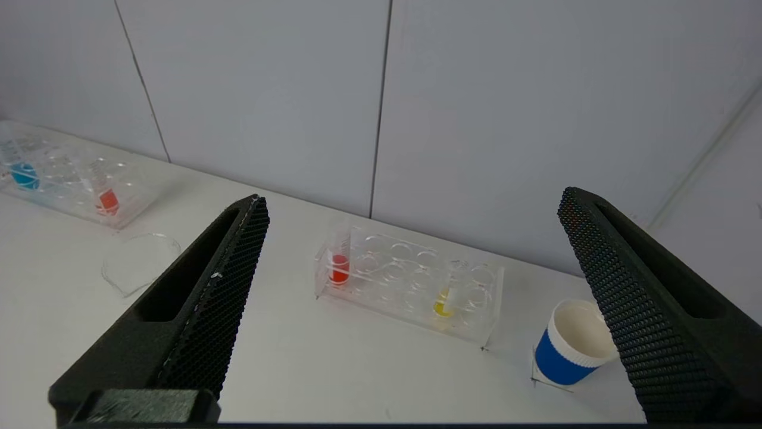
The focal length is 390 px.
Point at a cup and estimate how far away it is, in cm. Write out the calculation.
Position in the image: (575, 349)
Edge pixels: (552, 313), (589, 373)
Apparent size = √((589 − 552)² + (373 − 313)²) = 70 px
Real size ≈ 7.6 cm
Depth = focal length × real size / apparent size = 390 × 7.6 / 70 = 42.3 cm
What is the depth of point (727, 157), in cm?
42.9
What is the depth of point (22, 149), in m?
0.67
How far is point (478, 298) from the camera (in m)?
0.51
